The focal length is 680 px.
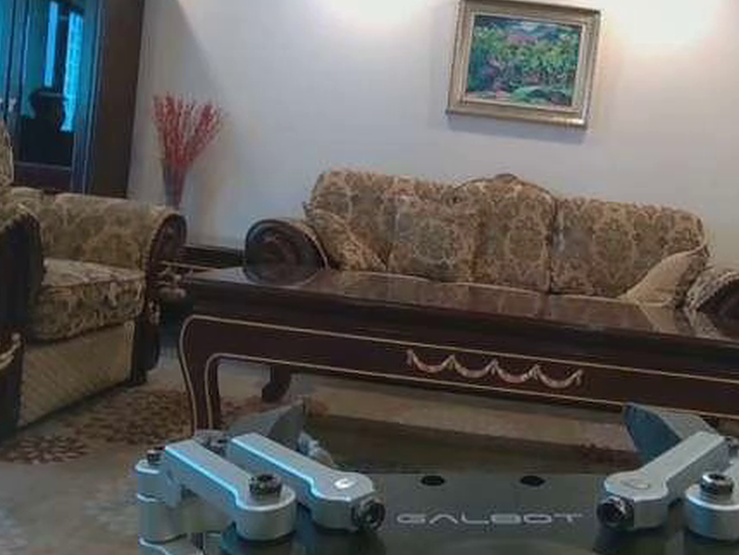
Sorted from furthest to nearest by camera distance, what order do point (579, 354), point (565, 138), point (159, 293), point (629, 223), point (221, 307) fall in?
1. point (565, 138)
2. point (629, 223)
3. point (159, 293)
4. point (221, 307)
5. point (579, 354)

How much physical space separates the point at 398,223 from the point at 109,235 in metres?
1.411

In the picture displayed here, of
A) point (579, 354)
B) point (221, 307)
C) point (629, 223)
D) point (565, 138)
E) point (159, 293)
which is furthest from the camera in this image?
point (565, 138)

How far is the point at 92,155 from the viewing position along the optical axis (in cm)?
367.7

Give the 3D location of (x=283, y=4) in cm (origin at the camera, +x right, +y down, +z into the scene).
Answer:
(-48.5, -155.5, 385.3)

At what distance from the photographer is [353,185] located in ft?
11.716

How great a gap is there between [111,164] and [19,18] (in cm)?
86.6

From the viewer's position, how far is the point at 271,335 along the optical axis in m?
1.817

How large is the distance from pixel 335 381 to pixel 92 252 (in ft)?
3.391

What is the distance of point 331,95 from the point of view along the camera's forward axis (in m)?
3.846

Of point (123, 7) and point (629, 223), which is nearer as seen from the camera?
point (629, 223)

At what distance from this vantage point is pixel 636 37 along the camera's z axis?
3.576 metres

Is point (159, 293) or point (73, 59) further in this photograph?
point (73, 59)

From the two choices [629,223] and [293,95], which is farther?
[293,95]

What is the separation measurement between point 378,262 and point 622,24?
1.918m

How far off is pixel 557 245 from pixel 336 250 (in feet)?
3.831

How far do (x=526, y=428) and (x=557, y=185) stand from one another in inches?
65.82

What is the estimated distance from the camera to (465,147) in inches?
147.92

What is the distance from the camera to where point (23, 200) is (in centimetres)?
250.5

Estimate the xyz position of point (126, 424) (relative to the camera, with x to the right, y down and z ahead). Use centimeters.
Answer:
(-74.3, 45.3, 216.2)

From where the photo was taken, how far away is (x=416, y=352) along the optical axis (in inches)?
69.46

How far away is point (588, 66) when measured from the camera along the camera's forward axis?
3612mm

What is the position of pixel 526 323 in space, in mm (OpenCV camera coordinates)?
(399, 116, 1690)
